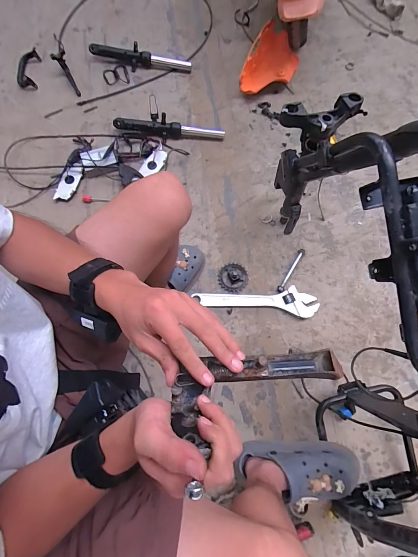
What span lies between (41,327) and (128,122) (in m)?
0.81

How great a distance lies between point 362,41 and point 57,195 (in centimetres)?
125.7

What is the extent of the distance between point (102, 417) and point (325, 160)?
45.1 cm

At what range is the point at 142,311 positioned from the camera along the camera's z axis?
0.974 ft

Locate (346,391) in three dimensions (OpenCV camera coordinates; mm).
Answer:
(330, 270, 717)

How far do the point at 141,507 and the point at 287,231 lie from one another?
766 millimetres

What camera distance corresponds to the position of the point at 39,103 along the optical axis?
3.410ft

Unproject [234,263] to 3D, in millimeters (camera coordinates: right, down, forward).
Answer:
(75, -46, 884)

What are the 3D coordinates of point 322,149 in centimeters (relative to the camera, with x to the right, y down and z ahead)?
(16.5, -18.9, 43.7)

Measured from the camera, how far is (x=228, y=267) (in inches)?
34.49

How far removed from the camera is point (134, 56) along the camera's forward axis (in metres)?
1.06

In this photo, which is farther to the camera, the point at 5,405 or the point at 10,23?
the point at 10,23

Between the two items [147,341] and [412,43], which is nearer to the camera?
[147,341]

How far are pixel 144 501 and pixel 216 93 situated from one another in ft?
3.79

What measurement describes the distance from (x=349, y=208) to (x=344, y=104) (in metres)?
0.40

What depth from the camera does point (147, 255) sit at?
44.9 cm

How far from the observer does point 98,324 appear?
1.249 ft

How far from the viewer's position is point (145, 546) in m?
0.32

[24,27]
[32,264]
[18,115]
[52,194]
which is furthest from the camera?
[24,27]

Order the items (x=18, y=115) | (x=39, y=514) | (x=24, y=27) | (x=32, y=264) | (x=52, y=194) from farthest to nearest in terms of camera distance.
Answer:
(x=24, y=27) → (x=18, y=115) → (x=52, y=194) → (x=32, y=264) → (x=39, y=514)

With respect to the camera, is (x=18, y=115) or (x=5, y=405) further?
(x=18, y=115)

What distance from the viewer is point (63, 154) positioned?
98.0cm

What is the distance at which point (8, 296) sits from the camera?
1.167 feet
